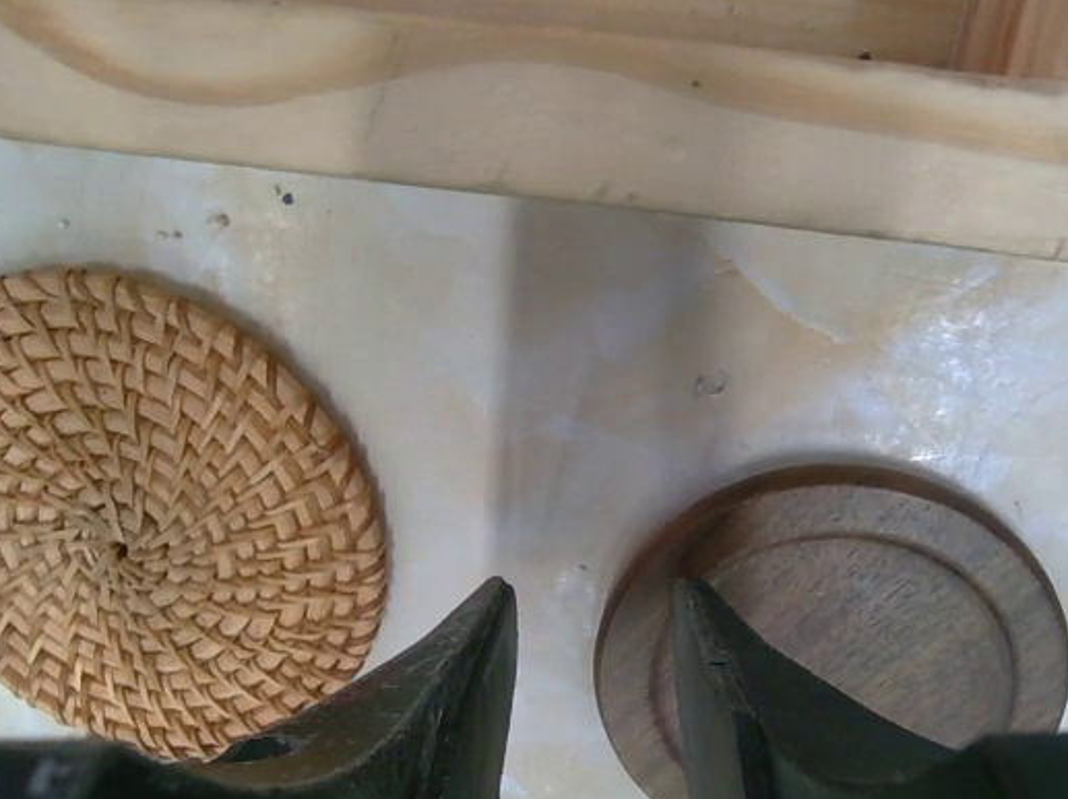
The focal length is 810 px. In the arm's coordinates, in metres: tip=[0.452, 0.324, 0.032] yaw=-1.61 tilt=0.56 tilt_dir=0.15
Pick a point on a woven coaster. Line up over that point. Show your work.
Woven coaster: at (172, 550)
Spot straight below the gripper: (602, 570)
Error right in the image ≈ -0.086 m
Error up in the image ≈ 0.002 m
Image right, in the arm's axes = (cos(yaw), sin(yaw)) = (cos(-1.61), sin(-1.61)) = (-0.039, -0.999)
Image up, in the arm's axes = (-sin(yaw), cos(yaw)) = (0.999, -0.039)
Move = error right · image right + error up · image up = -0.086 · (-0.039, -0.999) + 0.002 · (0.999, -0.039) = (0.005, 0.086) m
Target = tip + move = (0.452, 0.324) + (0.005, 0.086) = (0.457, 0.410) m
Length of the move = √(0.005² + 0.086²) = 0.086 m
Lined up already (within 0.02 m)? 0.086 ≥ 0.02, so no
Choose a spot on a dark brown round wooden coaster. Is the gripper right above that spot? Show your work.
Dark brown round wooden coaster: at (874, 574)
Spot straight below the gripper: (602, 570)
Error right in the image ≈ 0.051 m
Error up in the image ≈ 0.004 m
Image right, in the arm's axes = (cos(yaw), sin(yaw)) = (cos(-1.61), sin(-1.61)) = (-0.039, -0.999)
Image up, in the arm's axes = (-sin(yaw), cos(yaw)) = (0.999, -0.039)
Move = error right · image right + error up · image up = 0.051 · (-0.039, -0.999) + 0.004 · (0.999, -0.039) = (0.002, -0.051) m
Target = tip + move = (0.452, 0.324) + (0.002, -0.051) = (0.454, 0.273) m
Length of the move = √(0.002² + (-0.051)²) = 0.051 m
Lined up (within 0.02 m)? 0.051 ≥ 0.02, so no
